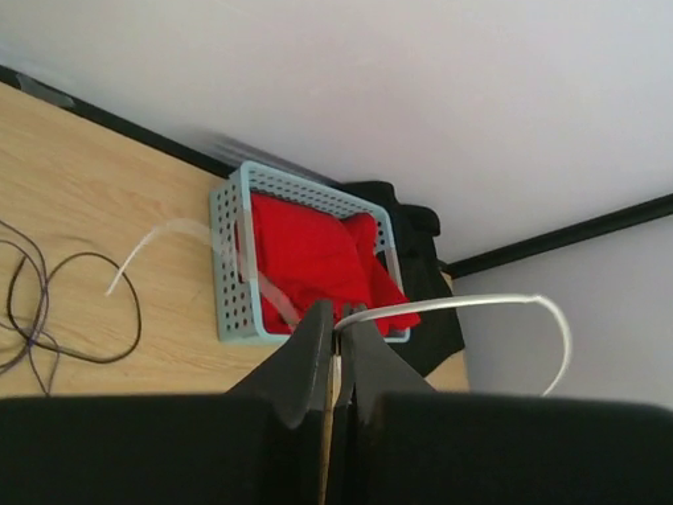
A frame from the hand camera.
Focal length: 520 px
For the spot at (x=193, y=20) versus the spot at (x=169, y=140), the deeper object is the spot at (x=169, y=140).
In this image, the depth of the spot at (x=422, y=192) is roughly 842 millimeters.
Between the spot at (x=413, y=64) and the spot at (x=620, y=467), the greater distance from the camera belongs to the spot at (x=413, y=64).
